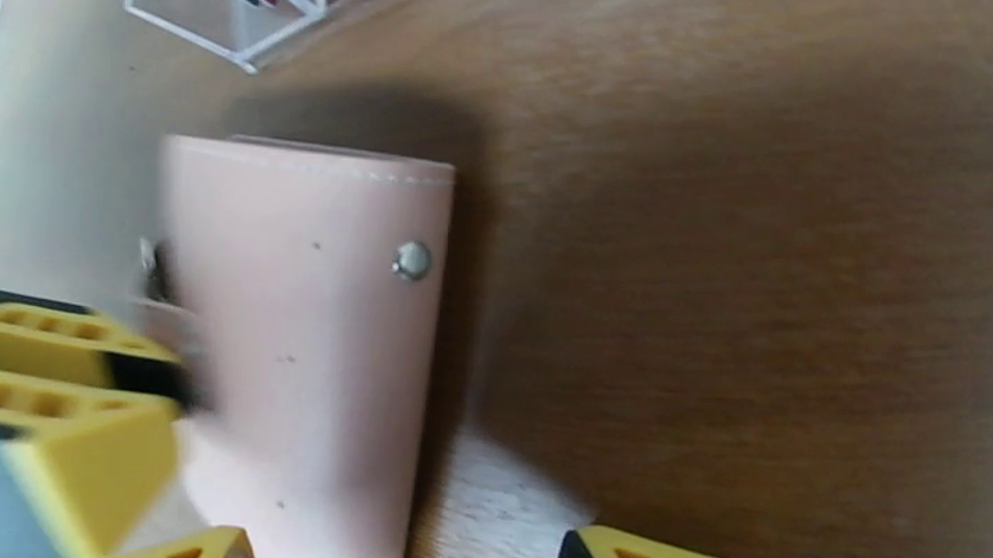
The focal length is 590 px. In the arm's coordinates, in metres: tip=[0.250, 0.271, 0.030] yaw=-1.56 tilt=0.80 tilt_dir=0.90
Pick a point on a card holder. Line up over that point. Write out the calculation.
Card holder: pixel (298, 344)
Going straight down, the gripper lands at: (502, 500)
Gap right in the image ≈ -0.031 m
Gap up in the image ≈ 0.031 m
Image right, in the arm's axes = (cos(yaw), sin(yaw)) = (cos(-1.56), sin(-1.56)) = (0.011, -1.000)
Image up, in the arm's axes = (-sin(yaw), cos(yaw)) = (1.000, 0.011)
Move = gap right * image right + gap up * image up = -0.031 * (0.011, -1.000) + 0.031 * (1.000, 0.011) = (0.031, 0.031) m
Target = tip + move = (0.250, 0.271) + (0.031, 0.031) = (0.281, 0.302) m
Length of the move = sqrt(0.031^2 + 0.031^2) = 0.044 m
Lined up to begin with (within 0.02 m)? 0.044 >= 0.02, so no
